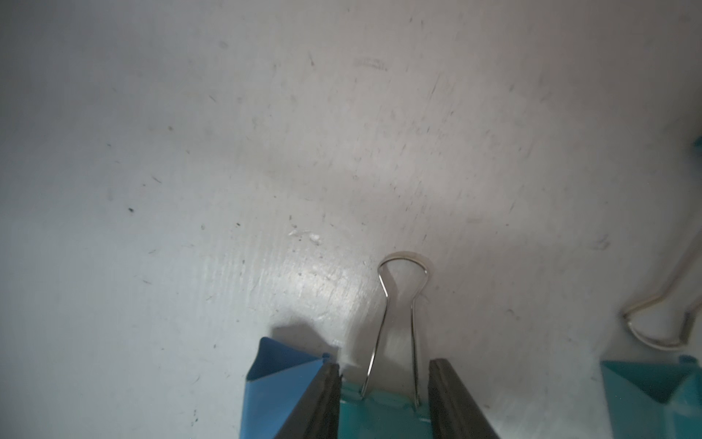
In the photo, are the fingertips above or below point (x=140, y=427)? Above.
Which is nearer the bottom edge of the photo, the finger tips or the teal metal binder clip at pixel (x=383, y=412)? The teal metal binder clip at pixel (x=383, y=412).
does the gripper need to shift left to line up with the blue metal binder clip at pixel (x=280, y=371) Yes.
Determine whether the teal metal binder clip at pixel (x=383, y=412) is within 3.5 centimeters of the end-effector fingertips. Yes.
